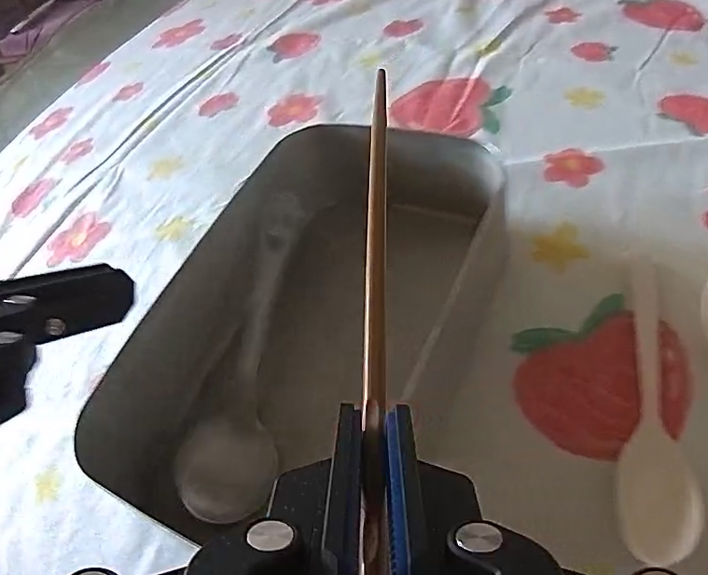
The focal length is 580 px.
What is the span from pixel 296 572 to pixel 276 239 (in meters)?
0.239

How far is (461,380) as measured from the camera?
241 millimetres

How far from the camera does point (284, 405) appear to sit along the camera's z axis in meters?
0.254

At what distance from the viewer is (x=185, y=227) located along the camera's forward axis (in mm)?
353

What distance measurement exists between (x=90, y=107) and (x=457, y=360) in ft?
1.574

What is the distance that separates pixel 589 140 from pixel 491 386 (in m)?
0.180

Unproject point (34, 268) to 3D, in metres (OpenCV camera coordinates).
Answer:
(-0.230, -0.013, 0.368)

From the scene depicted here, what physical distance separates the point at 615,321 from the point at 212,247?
0.188m

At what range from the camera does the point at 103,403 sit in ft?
0.703

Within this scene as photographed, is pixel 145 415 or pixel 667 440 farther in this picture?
pixel 145 415

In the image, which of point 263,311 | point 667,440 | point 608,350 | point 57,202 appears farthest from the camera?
point 57,202

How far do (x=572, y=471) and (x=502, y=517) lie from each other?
3.3 cm

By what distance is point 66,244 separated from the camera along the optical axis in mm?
376

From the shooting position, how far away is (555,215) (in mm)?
291

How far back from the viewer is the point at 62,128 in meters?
0.512

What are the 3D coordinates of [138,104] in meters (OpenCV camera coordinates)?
(-0.204, -0.171, 0.496)

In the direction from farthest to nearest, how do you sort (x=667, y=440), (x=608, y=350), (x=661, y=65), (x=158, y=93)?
(x=158, y=93) → (x=661, y=65) → (x=608, y=350) → (x=667, y=440)

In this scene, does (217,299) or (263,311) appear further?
(263,311)

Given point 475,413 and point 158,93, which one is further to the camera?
point 158,93

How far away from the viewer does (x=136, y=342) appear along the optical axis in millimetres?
228

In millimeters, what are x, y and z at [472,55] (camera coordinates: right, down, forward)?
(91, -181, 417)

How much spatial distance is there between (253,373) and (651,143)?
0.268 metres

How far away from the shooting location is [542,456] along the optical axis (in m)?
0.211
